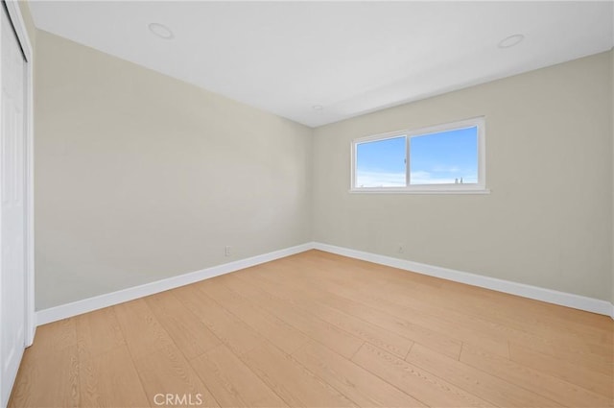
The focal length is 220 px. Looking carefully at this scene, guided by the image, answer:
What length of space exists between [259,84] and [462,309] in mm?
3250

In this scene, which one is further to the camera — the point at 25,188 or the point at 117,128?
the point at 117,128

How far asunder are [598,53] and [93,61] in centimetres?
460

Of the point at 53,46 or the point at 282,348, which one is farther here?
the point at 53,46

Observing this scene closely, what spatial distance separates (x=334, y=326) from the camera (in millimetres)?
1799

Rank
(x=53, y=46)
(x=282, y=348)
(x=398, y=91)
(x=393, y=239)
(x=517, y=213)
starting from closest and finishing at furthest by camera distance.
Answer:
(x=282, y=348) < (x=53, y=46) < (x=517, y=213) < (x=398, y=91) < (x=393, y=239)

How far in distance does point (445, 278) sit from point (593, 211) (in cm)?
148

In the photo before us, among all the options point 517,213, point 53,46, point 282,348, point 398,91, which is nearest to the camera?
point 282,348

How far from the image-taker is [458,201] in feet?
9.02

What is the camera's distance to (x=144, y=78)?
229 cm

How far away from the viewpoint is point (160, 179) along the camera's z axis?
241 centimetres

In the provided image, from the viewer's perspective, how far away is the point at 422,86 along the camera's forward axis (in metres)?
2.67

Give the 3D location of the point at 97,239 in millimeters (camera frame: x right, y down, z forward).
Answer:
(-1952, 331, 2033)

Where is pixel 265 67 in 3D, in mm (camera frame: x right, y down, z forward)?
(-438, -1431, 2293)

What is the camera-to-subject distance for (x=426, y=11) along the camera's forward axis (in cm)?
157

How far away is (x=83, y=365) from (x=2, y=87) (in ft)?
5.36

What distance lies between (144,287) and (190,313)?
0.72m

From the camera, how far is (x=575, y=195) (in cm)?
210

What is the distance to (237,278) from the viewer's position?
280 centimetres

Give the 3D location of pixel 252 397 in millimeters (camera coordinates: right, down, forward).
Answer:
(-288, 1029, 1159)

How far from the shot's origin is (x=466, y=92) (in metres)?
2.67

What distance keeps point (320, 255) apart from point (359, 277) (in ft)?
3.63

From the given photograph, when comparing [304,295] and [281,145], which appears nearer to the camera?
[304,295]
